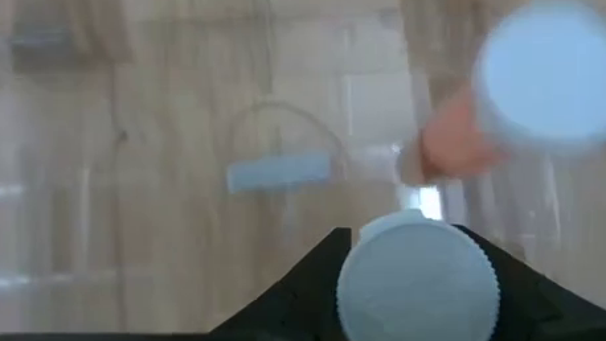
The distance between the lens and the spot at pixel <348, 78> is 0.145 m.
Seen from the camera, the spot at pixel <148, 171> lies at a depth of 0.147 m.
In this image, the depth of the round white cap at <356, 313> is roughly 0.068 m.
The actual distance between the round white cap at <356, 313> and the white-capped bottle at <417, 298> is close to 0.010 m.
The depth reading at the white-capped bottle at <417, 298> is 0.067 m.
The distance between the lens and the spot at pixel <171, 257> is 0.143 m.
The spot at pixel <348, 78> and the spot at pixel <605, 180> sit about 0.094 m from each other.
